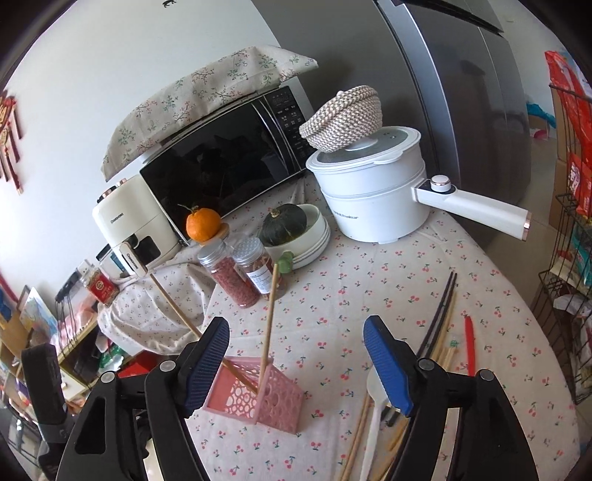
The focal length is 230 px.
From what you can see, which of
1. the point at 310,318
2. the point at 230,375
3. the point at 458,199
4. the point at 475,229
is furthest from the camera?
the point at 475,229

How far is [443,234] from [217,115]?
56.9 centimetres

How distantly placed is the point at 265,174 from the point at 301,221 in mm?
203

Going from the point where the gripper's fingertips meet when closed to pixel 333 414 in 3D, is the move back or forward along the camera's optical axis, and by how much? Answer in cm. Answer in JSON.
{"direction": "forward", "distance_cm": 10.6}

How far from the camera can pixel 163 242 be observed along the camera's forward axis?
0.61 m

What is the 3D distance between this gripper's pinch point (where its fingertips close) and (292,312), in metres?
0.28

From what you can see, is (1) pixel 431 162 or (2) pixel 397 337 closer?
(2) pixel 397 337

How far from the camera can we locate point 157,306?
23.58 inches

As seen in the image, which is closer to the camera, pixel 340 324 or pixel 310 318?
pixel 340 324

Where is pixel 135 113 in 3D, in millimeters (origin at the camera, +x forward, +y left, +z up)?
(353, 388, 352)

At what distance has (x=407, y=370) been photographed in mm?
69

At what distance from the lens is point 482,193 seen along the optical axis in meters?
0.46

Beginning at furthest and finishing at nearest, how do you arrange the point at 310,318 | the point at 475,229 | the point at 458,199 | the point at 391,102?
the point at 475,229 → the point at 391,102 → the point at 310,318 → the point at 458,199

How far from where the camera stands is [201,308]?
674 mm

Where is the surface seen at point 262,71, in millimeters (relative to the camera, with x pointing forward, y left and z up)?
(409, 85, 458)

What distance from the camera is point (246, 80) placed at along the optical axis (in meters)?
0.41

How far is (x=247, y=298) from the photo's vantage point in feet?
1.46

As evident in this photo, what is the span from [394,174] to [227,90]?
1.395 ft

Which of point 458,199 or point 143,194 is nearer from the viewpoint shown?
point 458,199

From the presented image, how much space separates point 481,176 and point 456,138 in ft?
0.57

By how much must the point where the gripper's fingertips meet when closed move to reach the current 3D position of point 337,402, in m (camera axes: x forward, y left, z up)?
(0.118, -0.049, -0.144)

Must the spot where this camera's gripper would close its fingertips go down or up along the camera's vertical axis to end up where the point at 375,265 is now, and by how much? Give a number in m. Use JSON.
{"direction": "up", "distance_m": 0.027}

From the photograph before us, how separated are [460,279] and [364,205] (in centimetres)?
20.5

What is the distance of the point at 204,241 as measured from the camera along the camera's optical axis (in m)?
0.48

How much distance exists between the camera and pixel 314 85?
0.65 m

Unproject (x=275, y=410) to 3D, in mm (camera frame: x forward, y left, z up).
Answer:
(209, 25, -163)

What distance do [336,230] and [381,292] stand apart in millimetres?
223
